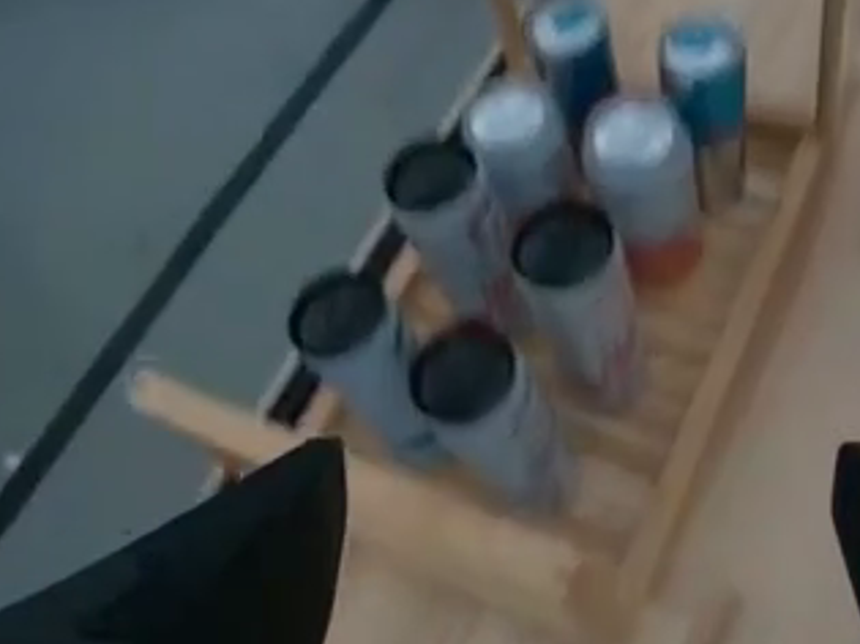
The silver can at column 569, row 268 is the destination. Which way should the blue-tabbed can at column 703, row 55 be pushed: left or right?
left
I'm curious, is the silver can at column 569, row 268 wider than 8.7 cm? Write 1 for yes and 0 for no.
0
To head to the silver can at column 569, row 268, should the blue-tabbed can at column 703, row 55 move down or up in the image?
down
